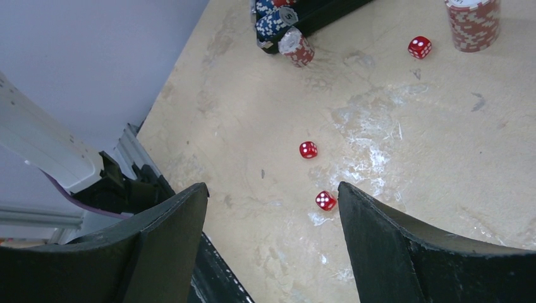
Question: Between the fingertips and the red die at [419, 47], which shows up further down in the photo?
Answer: the fingertips

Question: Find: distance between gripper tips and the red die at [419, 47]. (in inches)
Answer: ~10.5 inches

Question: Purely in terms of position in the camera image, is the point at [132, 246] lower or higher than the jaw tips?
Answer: lower

